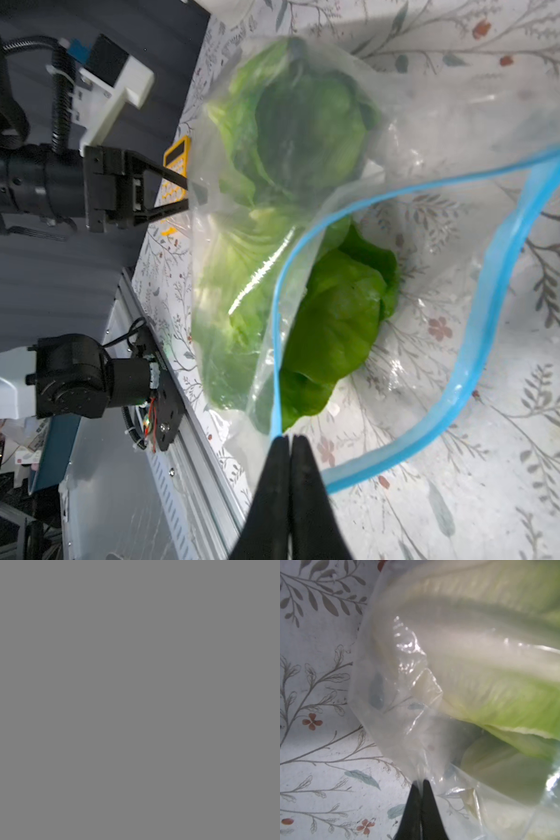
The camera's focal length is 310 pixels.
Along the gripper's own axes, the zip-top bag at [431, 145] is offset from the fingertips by 9cm to the right, 7cm up and 17cm forward.
